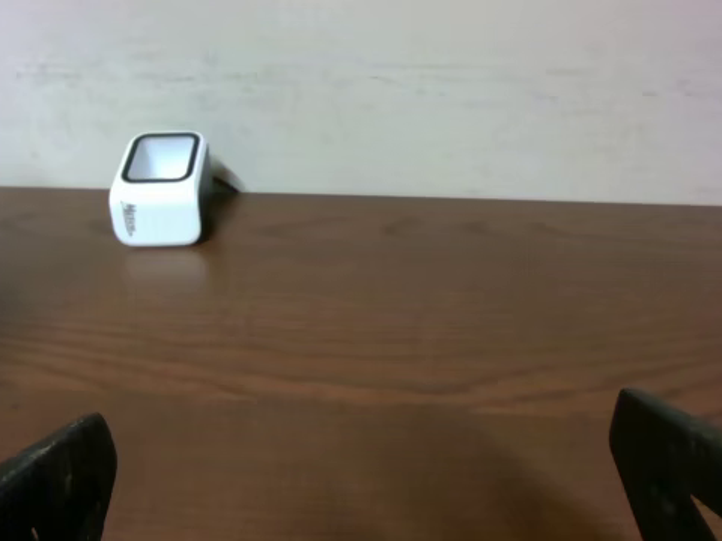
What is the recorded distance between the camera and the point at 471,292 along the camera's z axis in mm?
431

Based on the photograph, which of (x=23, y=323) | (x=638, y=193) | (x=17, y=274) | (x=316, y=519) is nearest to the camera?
(x=316, y=519)

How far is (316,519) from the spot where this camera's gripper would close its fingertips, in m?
0.185

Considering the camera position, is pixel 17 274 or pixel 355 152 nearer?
pixel 17 274

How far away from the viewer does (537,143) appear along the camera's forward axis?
22.05 inches

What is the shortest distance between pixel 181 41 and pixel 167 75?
4.3cm

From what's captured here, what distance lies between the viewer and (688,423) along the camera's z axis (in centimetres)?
7.6

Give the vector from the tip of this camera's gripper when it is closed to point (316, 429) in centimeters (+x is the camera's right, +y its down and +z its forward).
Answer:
(-2.5, 6.4, 20.7)

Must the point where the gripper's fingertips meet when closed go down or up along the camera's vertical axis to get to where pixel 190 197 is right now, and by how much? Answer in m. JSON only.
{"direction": "up", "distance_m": 0.105}

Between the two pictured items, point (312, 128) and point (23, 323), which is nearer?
point (23, 323)

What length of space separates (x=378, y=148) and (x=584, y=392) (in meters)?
0.358

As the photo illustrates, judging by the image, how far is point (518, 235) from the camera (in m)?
0.524

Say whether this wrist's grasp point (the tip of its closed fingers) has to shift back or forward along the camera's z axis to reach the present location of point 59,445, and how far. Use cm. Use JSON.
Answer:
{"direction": "back", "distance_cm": 1.9}

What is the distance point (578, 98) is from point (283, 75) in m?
0.324

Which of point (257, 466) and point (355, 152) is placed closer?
point (257, 466)

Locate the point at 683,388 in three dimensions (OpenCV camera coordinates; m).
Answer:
(0.219, 0.080, 0.334)

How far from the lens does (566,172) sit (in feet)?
1.886

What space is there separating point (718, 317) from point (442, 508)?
11.80 inches

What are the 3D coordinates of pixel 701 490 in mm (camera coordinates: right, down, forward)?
(48, 31, 70)

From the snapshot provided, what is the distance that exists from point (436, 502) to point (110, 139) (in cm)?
55.9

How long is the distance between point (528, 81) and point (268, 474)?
0.468m

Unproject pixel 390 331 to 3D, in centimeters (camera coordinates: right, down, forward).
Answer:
(2.3, 4.8, 38.5)

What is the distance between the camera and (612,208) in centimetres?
58.1

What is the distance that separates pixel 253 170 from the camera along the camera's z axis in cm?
60.0

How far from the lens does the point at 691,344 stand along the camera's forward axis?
1.222ft

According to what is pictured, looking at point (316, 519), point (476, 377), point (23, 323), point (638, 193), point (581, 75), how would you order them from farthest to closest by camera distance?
point (638, 193), point (581, 75), point (23, 323), point (476, 377), point (316, 519)

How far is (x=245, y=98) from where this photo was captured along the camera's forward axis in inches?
21.88
